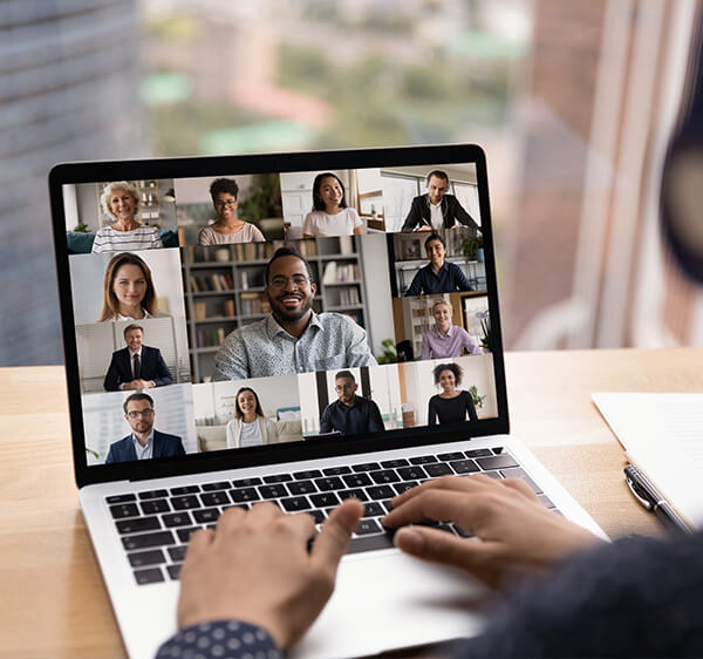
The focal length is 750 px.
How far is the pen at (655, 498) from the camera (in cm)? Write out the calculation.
Edges: (625, 466), (683, 530)
Physical span across the line of sight: about 7.6 cm
Span in pixels = sqrt((683 - 625)^2 + (530 - 466)^2) = 86 px
Distance = focal length * physical span / span in pixels = 750 * 7.6 / 86 = 66.3 cm
